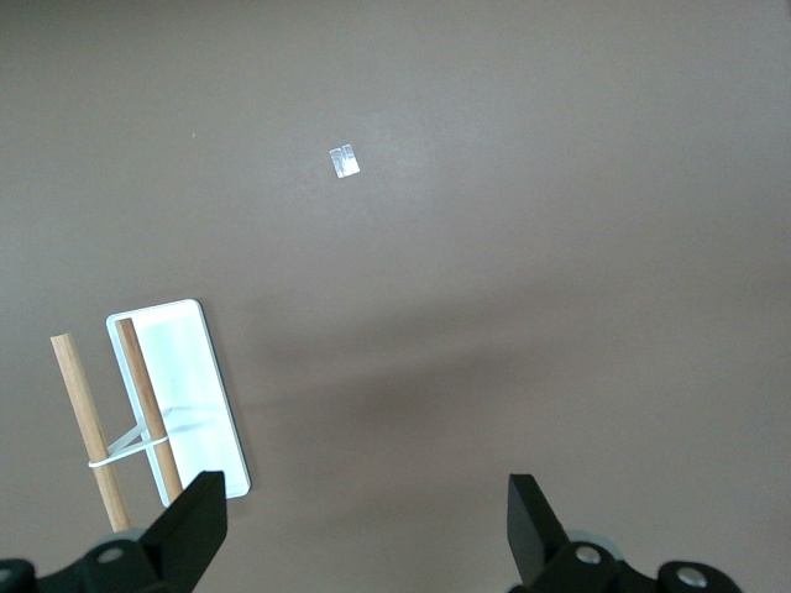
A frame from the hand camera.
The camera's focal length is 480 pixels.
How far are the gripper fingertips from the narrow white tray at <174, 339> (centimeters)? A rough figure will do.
The straight-line distance between the gripper tips and the narrow white tray is 44 cm.
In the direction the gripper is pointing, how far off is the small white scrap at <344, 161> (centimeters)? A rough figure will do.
Along where the gripper points, the separation between its tips and the small white scrap at <344, 161> is 36 cm.
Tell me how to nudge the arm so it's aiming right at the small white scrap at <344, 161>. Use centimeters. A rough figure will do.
In the wrist camera view, aligning the jaws with the small white scrap at <344, 161> takes a move of 5 cm to the left and 18 cm up.
